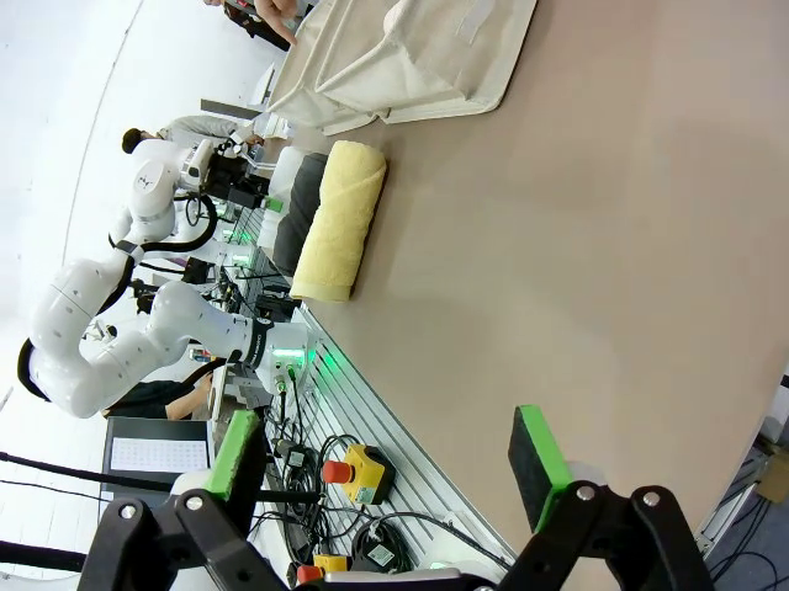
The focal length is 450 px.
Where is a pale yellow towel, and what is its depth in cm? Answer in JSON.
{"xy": [337, 221], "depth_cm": 55.8}
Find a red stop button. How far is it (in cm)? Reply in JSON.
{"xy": [345, 467], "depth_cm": 67.2}
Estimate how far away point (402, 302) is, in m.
0.484
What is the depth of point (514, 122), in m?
0.379
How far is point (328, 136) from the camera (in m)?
0.871
